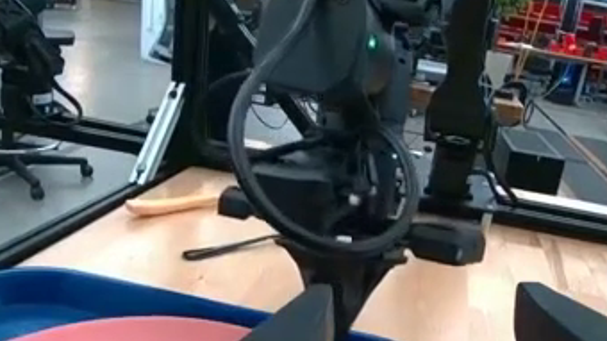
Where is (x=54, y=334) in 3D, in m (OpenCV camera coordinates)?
(-0.149, 0.100, 0.363)

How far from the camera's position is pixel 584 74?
508.5 centimetres

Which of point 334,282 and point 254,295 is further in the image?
point 254,295

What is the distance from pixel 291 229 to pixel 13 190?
2.804 meters

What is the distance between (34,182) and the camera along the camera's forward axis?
9.163ft

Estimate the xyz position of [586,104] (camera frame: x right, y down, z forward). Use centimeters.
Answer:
(262.5, -62.0, 512.6)

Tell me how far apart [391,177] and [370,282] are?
0.073 metres

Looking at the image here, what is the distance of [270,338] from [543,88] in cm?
560.8

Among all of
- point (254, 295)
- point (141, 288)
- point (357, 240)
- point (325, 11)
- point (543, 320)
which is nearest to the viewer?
point (543, 320)

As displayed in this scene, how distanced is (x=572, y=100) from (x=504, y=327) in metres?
5.277

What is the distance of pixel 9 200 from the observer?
268.4 centimetres

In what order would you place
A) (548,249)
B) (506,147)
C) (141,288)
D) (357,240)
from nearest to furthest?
(357,240), (141,288), (548,249), (506,147)

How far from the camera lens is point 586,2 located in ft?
15.965

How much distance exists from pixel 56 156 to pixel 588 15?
4319 mm

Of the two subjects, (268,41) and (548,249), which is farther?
(548,249)

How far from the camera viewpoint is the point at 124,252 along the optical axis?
1.727 ft

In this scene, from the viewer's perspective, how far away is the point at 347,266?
35.1cm

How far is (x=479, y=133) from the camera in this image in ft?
2.256

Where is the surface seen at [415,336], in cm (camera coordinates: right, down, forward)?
(8.8, 13.1, 44.0)

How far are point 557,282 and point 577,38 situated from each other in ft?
16.438

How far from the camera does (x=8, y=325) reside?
0.396 metres

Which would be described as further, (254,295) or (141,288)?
(254,295)

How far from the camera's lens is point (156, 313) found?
40.8 centimetres
